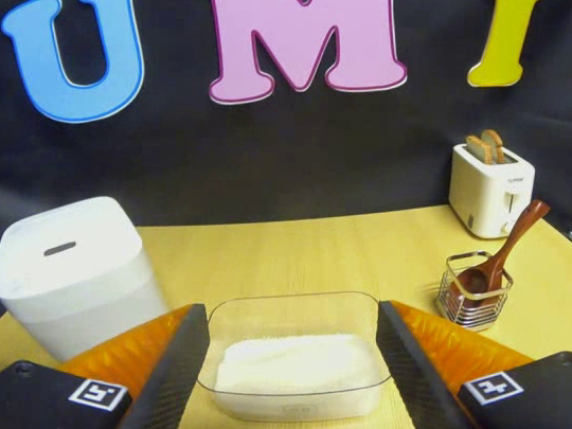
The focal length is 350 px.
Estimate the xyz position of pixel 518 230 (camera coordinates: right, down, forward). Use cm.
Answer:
(31.9, 3.8, 39.4)

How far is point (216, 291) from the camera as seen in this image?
1.925ft

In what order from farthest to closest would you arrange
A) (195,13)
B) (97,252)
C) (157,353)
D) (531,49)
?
(531,49)
(195,13)
(97,252)
(157,353)

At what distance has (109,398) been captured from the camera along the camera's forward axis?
0.228ft

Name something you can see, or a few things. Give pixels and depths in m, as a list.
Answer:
- chopstick holder (474, 298): 0.382 m
- rice container (293, 372): 0.380 m

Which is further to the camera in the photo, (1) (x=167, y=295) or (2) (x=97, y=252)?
(1) (x=167, y=295)

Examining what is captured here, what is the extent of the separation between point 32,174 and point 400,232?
2.695 ft

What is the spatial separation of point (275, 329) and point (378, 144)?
44.9cm

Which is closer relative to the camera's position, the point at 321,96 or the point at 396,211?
the point at 321,96

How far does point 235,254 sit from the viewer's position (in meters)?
0.690

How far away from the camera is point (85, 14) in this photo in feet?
1.355

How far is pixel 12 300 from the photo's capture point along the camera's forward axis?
297mm

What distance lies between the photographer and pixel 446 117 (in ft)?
2.071

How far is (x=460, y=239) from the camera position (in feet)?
2.126

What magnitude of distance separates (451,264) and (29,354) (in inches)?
29.54

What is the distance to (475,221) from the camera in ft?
2.077

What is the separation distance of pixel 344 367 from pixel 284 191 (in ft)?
1.458

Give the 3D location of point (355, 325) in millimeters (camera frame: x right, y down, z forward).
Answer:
(90, 169, 425)
